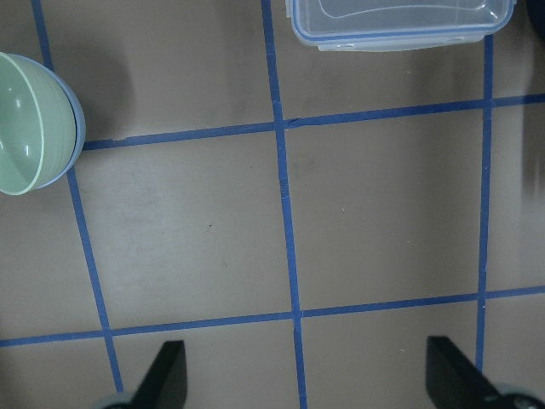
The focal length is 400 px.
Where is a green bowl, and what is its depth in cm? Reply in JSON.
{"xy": [29, 114], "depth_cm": 42.8}
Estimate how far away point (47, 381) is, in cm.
52.6
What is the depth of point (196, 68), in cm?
43.4
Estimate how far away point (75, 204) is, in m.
0.47
